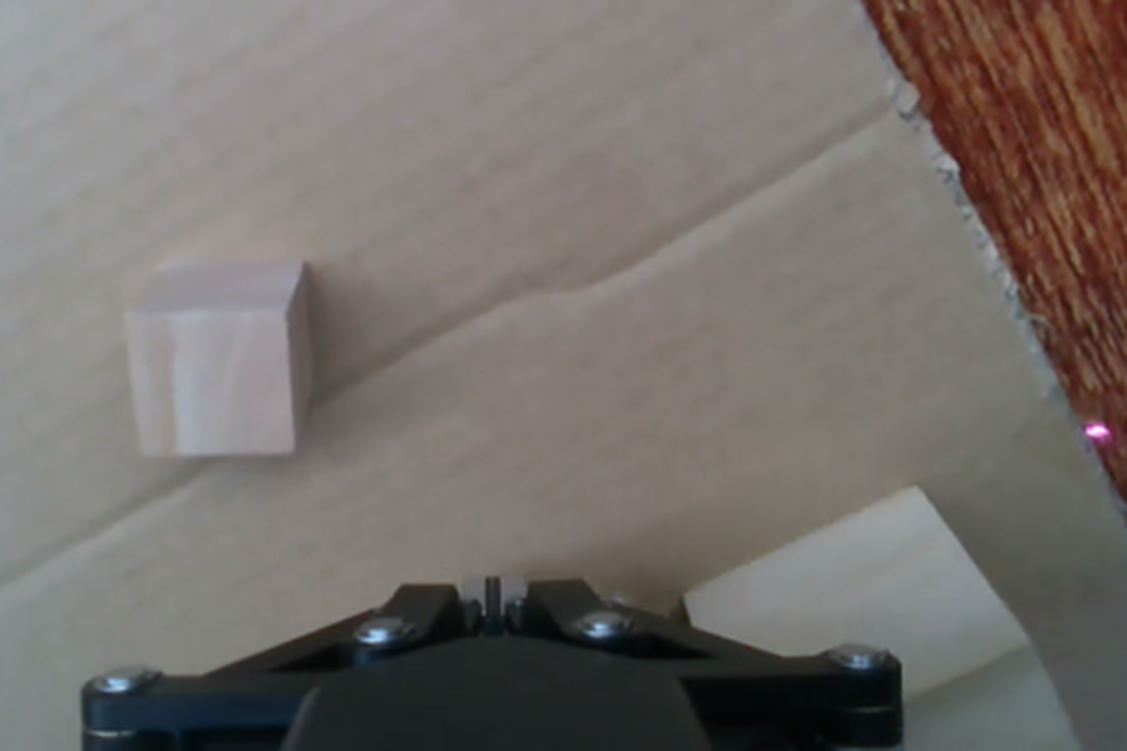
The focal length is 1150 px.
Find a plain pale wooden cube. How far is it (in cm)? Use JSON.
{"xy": [218, 343], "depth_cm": 21.8}
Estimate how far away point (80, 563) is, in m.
0.268
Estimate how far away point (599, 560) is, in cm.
27.2
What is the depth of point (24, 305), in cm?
24.6
